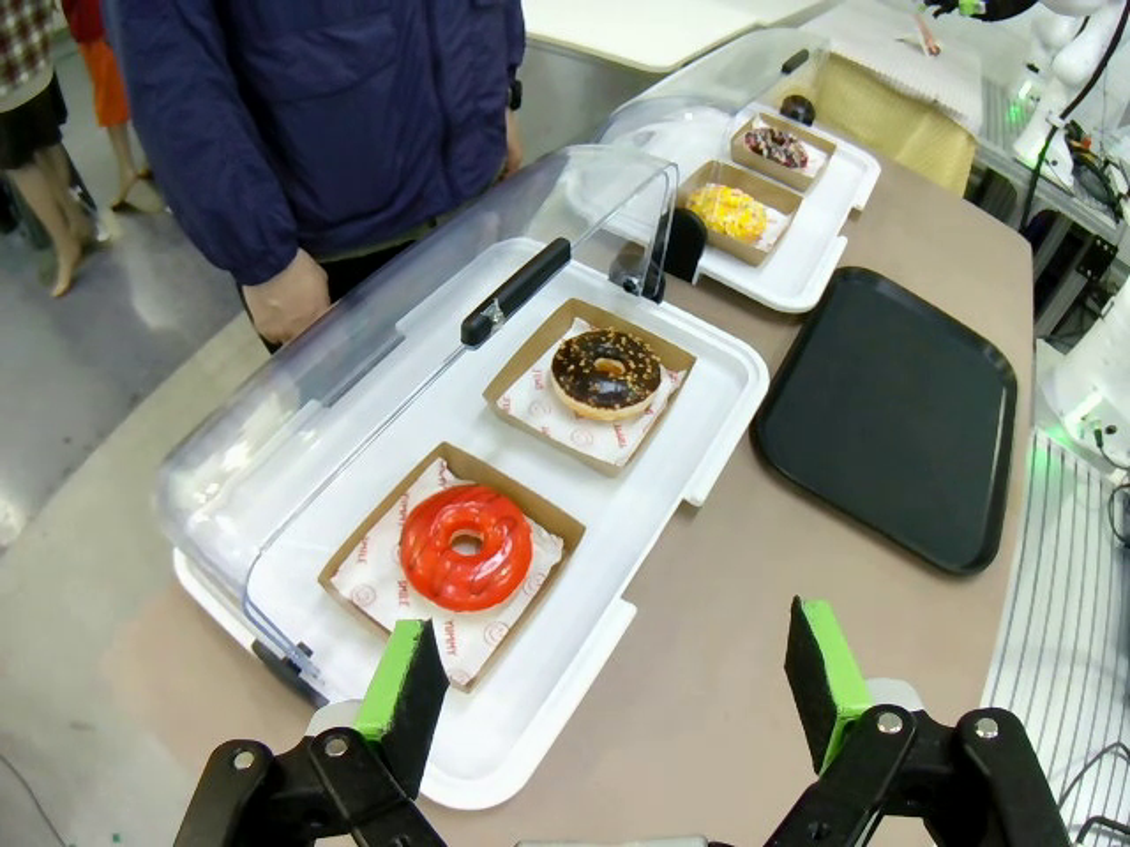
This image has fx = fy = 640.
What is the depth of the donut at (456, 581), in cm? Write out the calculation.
True size ≈ 8.9 cm
Opposite edges: (399, 547), (530, 547)
Apparent size = 530 − 399 = 131 px
Distance = focal length × true size ÷ apparent size = 640 × 8.9 ÷ 131 = 43.5 cm
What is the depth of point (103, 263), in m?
1.854
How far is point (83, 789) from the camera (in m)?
0.937
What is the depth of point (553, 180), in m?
0.434
